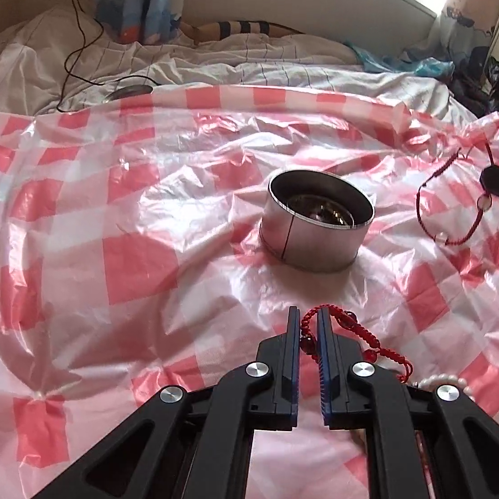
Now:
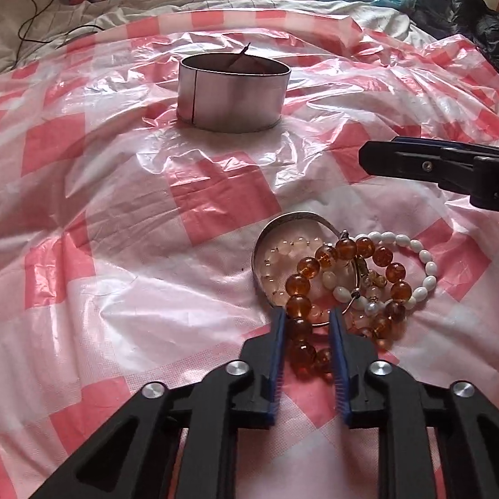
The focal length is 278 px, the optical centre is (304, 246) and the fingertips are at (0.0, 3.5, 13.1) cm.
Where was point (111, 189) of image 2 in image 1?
[221, 340]
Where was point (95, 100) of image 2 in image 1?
[175, 211]
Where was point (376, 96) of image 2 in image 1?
[436, 221]
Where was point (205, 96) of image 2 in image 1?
[297, 237]
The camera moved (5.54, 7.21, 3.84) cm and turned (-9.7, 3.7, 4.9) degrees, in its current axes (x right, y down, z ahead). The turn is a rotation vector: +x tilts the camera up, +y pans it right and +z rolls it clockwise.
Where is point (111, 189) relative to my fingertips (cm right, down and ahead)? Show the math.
Same point in image 1: (221, 340)
Lens distortion: too large to triangulate
Depth ≈ 13.8 cm
Right of the camera ≈ -11.8 cm
Down from the camera ≈ -3.4 cm
Offset = (right, down, depth) - fingertips = (-11.8, -3.4, 13.8) - (0.0, 3.5, 13.1) = (-11.8, -6.9, 0.7) cm
Is that point where the fingertips would close? no
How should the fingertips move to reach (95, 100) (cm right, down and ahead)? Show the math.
Same point in image 1: (175, 211)
Lens distortion: too large to triangulate
Depth ≈ 16.6 cm
Right of the camera ≈ -18.3 cm
Down from the camera ≈ -12.7 cm
Offset = (right, down, depth) - fingertips = (-18.3, -12.7, 16.6) - (0.0, 3.5, 13.1) = (-18.3, -16.2, 3.5) cm
Is that point where the fingertips would close? no
